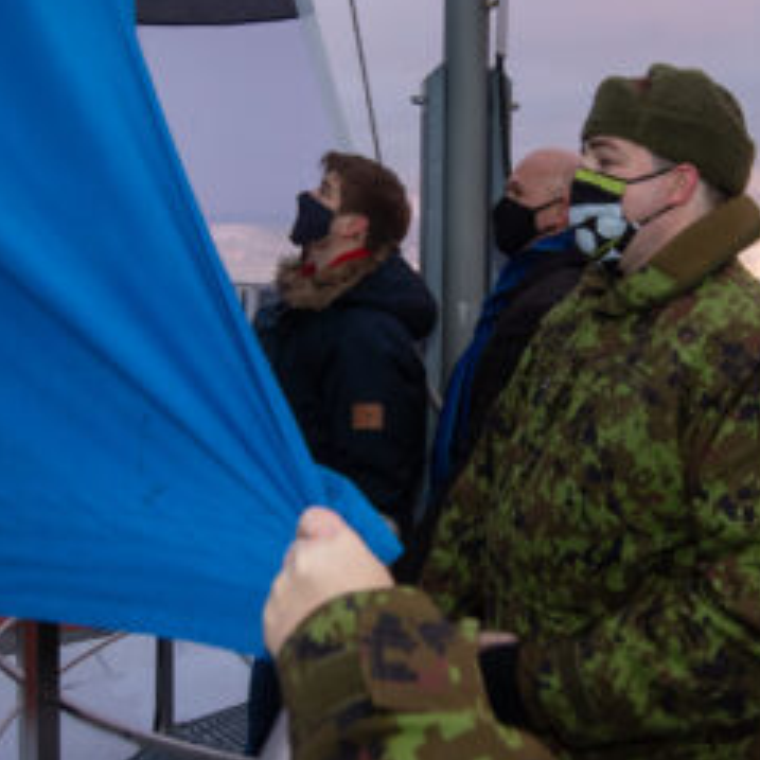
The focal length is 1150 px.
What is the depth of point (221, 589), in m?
1.29
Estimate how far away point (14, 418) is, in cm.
134.2
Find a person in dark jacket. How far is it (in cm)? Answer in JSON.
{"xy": [351, 351], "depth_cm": 218.6}
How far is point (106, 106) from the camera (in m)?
1.38
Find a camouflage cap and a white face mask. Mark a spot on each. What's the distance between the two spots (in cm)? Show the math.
Camouflage cap: at (678, 122), depth ≈ 160.4 cm
White face mask: at (605, 214), depth ≈ 163.5 cm
Offset in the image plane ≈ 15.9 cm
Depth offset = 163.5 - 160.4 = 3.1 cm
Total distance = sqrt(offset in the image plane^2 + depth offset^2) = sqrt(15.9^2 + 3.1^2) = 16.2 cm
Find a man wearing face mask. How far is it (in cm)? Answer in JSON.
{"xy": [663, 504], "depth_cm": 138.8}
